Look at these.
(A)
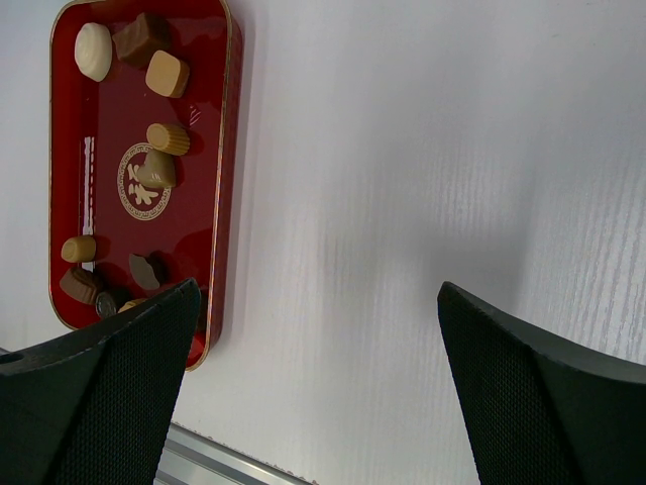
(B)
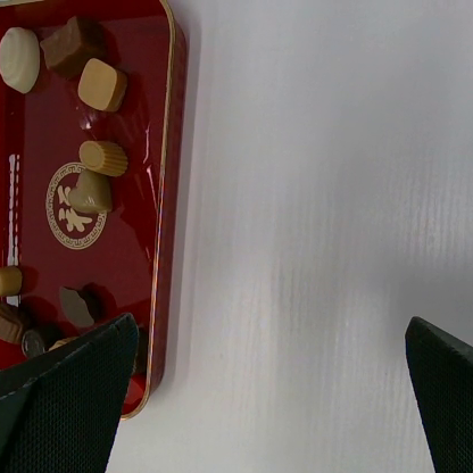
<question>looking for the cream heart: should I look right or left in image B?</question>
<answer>left</answer>
